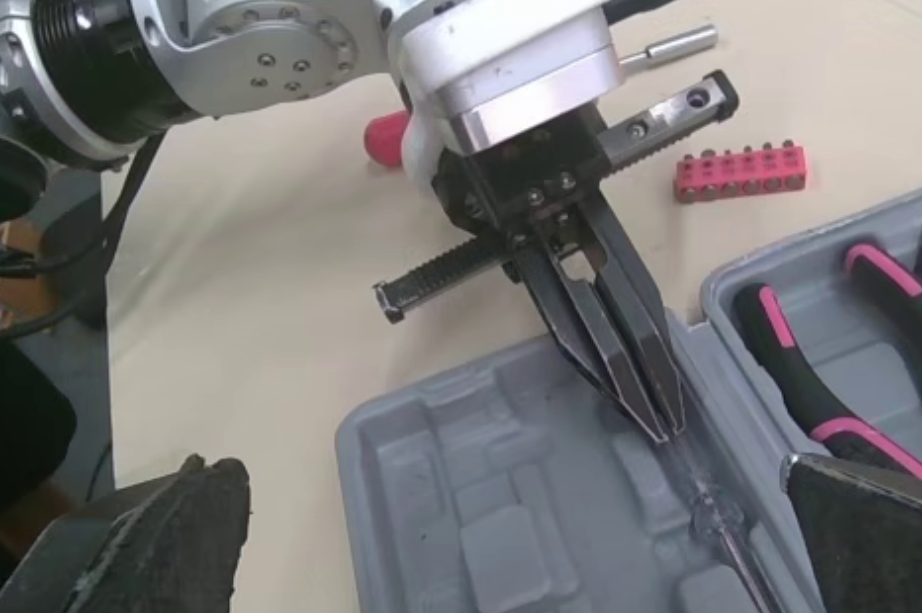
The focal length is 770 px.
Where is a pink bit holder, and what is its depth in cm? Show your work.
Pixel: (740, 169)
Opposite edges: (673, 180), (807, 164)
Size in the image = sqrt((807 - 673)^2 + (180 - 164)^2) = 135 px
True size ≈ 4.9 cm
Distance = focal length * true size / size in the image = 770 * 4.9 / 135 = 27.9 cm
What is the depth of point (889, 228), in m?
0.248
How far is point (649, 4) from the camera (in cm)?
18.3
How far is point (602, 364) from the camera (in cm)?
22.8
